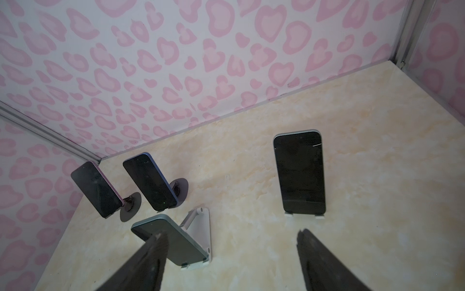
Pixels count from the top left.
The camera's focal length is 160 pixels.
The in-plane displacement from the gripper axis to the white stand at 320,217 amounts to 16.8 centimetres right and 15.8 centimetres down.
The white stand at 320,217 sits 27.6 centimetres from the gripper's fingertips.
